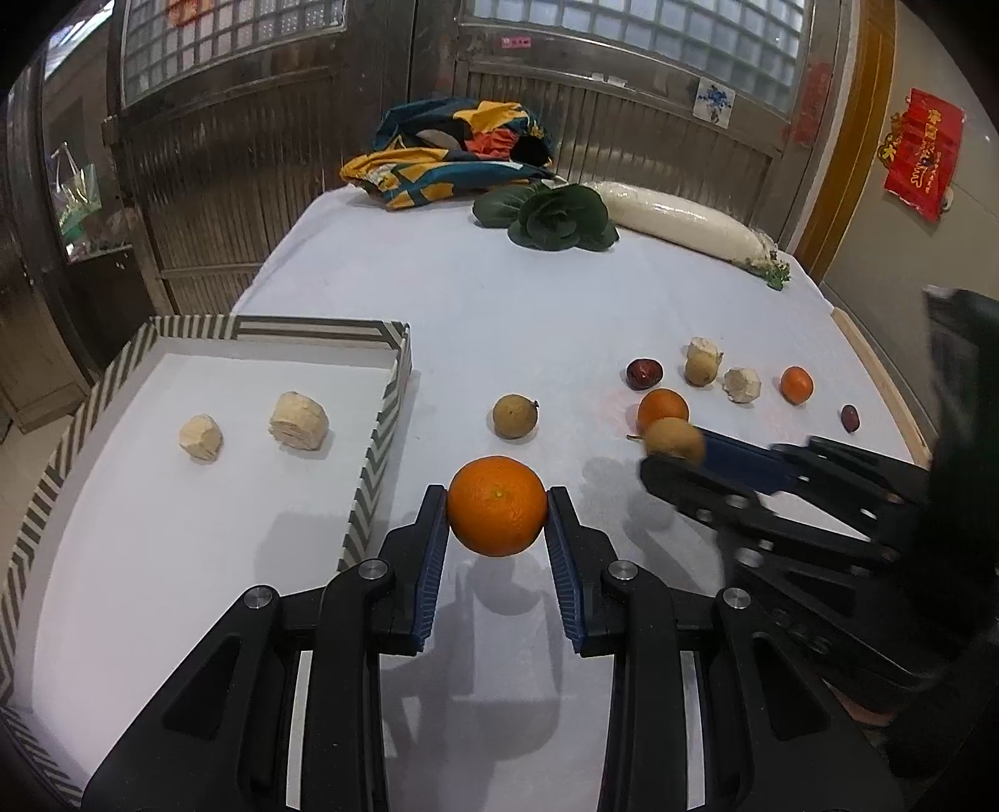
distance the striped tray at column 344, row 333 to the colourful cloth at column 442, row 153 (millimeters): 359
distant one of the small orange at column 497, row 500, the striped tray: striped tray
the small orange at column 497, row 500 width estimate (millimeters): 30
